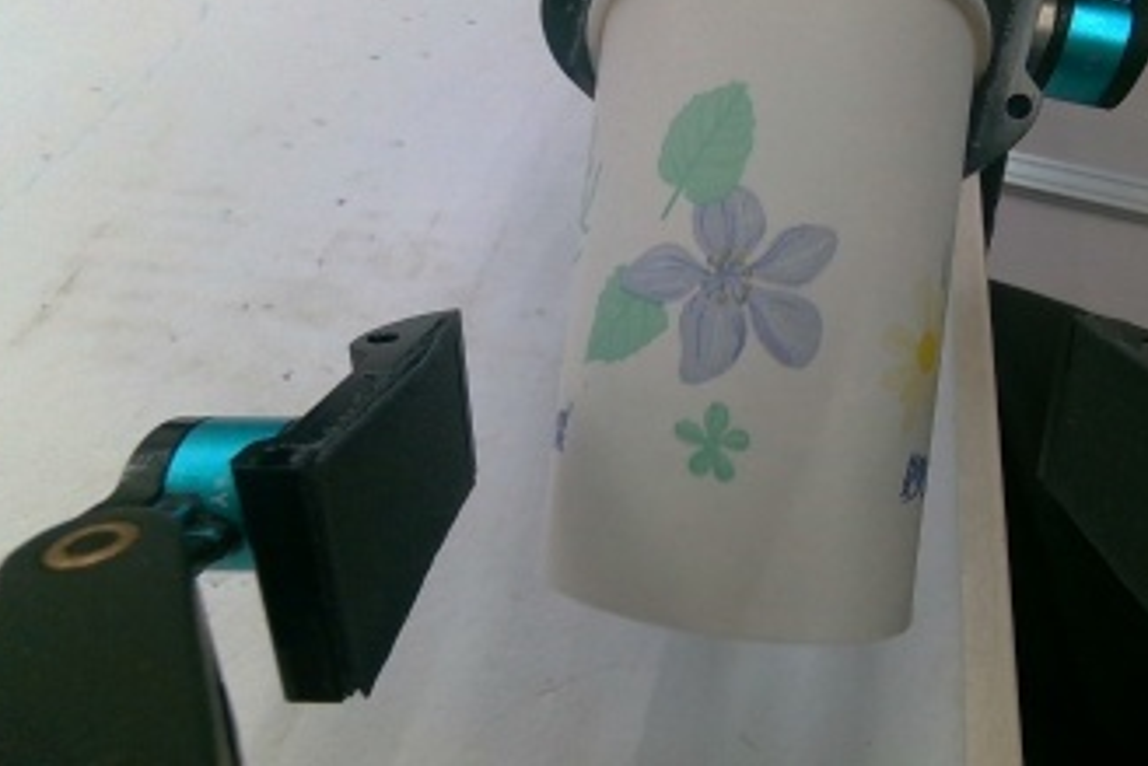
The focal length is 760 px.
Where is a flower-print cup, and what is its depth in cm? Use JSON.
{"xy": [789, 40], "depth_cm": 9.8}
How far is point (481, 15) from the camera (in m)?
0.317
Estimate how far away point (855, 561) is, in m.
0.099
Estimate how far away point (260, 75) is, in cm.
28.8
